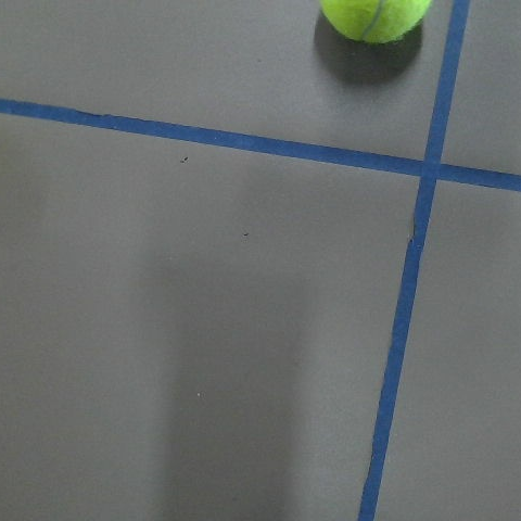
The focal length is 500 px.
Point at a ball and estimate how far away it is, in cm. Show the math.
Position in the image: (363, 21)
Edges: (330, 21), (418, 21)
Span in pixels = 418 − 330 = 88 px
Physical span ≈ 4.9 cm
Distance = focal length × physical span / span in pixels = 500 × 4.9 / 88 = 27.8 cm
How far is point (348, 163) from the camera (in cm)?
32.4
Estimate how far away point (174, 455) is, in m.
0.341
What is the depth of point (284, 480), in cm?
33.3
